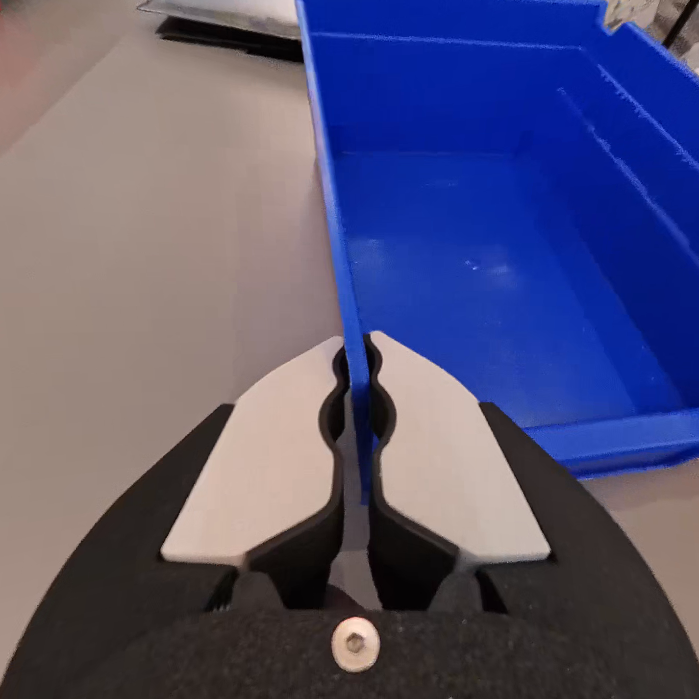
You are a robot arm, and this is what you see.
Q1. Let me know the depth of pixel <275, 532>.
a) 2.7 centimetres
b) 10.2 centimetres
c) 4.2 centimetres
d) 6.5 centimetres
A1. d

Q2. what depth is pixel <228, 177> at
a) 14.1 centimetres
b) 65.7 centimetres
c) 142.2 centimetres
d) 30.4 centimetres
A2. d

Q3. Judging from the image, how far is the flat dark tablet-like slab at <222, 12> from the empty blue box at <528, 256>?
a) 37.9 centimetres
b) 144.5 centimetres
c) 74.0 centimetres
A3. a

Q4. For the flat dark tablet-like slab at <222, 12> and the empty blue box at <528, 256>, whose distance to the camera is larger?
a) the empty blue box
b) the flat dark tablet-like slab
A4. b

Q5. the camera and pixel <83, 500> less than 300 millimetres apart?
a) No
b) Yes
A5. b

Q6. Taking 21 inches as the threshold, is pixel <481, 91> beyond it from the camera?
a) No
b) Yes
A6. a

